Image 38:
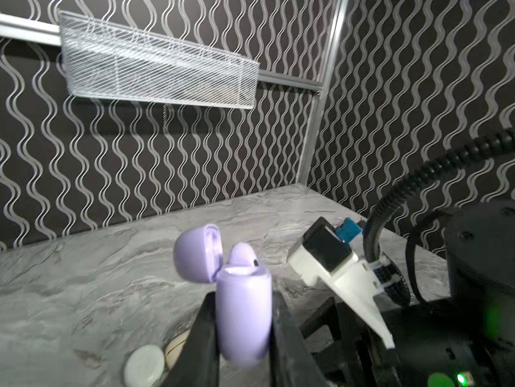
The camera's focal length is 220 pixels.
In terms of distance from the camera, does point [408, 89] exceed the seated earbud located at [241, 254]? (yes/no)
yes
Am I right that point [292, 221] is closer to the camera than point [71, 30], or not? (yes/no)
no
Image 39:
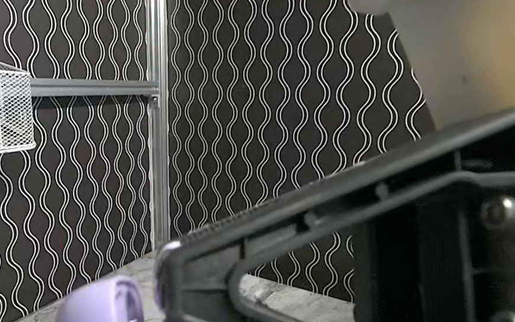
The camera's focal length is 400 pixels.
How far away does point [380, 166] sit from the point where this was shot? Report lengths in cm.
8.7cm
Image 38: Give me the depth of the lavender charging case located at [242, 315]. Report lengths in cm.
7.2cm
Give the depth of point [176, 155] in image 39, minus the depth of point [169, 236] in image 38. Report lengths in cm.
47.5cm
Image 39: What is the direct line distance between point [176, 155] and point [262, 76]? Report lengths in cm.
30.7cm
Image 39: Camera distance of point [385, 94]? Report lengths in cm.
78.0cm
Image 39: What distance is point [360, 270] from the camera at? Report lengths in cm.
11.6cm
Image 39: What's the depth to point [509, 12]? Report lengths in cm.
11.3cm
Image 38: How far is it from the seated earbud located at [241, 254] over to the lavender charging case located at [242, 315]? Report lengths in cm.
1.9cm
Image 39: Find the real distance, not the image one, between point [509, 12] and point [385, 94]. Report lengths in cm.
69.0cm
